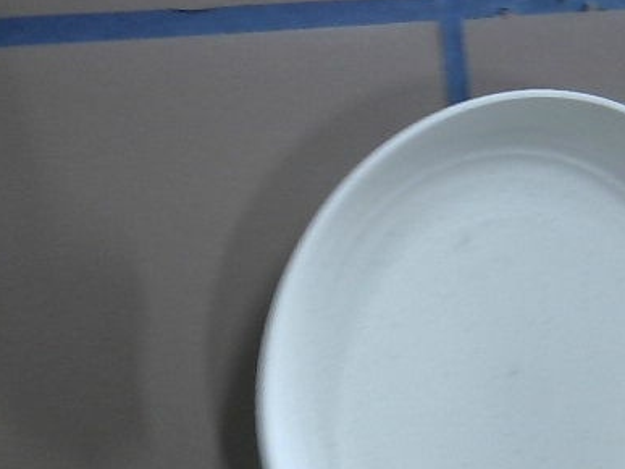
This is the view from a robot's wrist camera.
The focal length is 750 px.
Report the point-to-point distance between point (109, 366) and point (360, 241).
(A) 3.8 inches
(B) 2.4 inches
(A)
What's the z-distance of point (381, 83) from the camera?
(A) 24.0 inches
(B) 16.4 inches
(C) 11.2 inches
(C)
What depth would a depth sensor at the camera report for point (109, 366)?
(A) 18.0 inches
(B) 32.0 inches
(C) 10.1 inches
(C)
